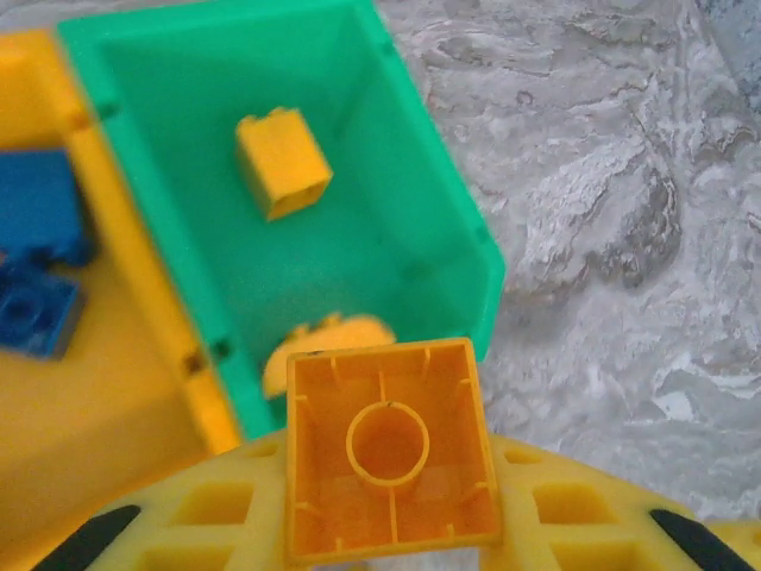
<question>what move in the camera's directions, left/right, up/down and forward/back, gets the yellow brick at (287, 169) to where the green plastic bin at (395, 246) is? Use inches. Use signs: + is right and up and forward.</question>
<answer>(2.0, -1.3, 1.3)</answer>
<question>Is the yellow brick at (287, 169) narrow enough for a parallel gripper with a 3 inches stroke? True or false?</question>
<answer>true</answer>
